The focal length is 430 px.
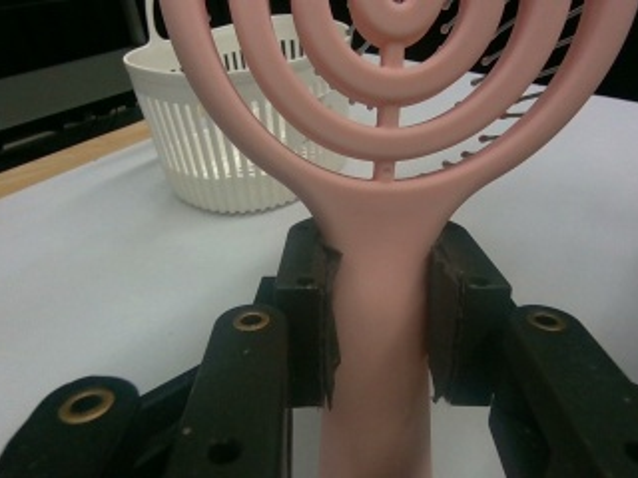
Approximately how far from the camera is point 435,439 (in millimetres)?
178

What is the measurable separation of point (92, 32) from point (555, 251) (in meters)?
1.852

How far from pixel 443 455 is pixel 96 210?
290 mm

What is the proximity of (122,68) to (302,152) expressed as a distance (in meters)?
1.717

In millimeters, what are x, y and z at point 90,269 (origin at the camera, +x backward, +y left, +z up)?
(-275, 143, -19)

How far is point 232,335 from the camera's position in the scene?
6.8 centimetres

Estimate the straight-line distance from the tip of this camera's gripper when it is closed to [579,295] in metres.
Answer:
0.180

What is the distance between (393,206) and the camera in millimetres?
77

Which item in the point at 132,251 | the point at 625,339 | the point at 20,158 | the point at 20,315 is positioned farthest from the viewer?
the point at 20,158

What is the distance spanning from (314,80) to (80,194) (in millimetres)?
211

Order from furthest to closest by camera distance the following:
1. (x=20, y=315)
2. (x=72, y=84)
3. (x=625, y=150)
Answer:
1. (x=72, y=84)
2. (x=625, y=150)
3. (x=20, y=315)

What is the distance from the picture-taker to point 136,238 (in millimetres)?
300

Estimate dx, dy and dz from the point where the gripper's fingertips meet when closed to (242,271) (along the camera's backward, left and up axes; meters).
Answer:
(-0.153, 0.060, -0.012)

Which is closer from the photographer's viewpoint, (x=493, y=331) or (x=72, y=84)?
(x=493, y=331)

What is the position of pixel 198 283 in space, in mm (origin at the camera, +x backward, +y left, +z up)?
(-260, 71, -27)

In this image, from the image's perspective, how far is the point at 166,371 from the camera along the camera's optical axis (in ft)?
0.695

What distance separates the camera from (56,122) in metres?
1.730

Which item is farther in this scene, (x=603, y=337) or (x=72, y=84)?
(x=72, y=84)

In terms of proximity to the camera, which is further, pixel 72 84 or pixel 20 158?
pixel 20 158

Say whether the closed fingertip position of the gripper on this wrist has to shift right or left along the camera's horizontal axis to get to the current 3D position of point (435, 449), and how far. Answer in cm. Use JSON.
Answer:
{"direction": "right", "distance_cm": 3.4}

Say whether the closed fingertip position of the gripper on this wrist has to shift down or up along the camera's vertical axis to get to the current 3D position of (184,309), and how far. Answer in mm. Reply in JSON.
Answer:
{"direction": "down", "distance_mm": 32}

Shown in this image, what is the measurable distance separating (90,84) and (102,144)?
1.442 metres

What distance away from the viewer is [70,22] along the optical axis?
1.567m

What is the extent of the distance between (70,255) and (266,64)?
0.272 meters

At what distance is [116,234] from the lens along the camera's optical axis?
0.304 meters

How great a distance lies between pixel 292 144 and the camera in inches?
11.57

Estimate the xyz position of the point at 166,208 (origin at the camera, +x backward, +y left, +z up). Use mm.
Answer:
(-327, 114, 23)
